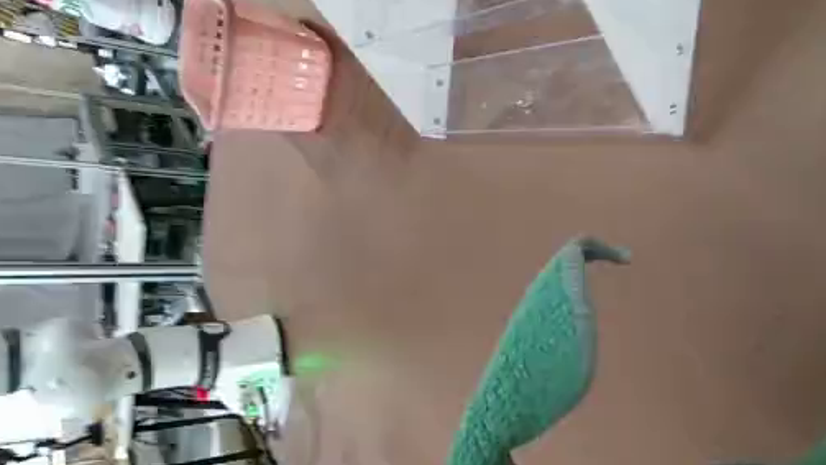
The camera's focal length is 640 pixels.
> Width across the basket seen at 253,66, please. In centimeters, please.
Around 17.9 cm
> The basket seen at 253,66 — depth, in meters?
Around 0.922 m
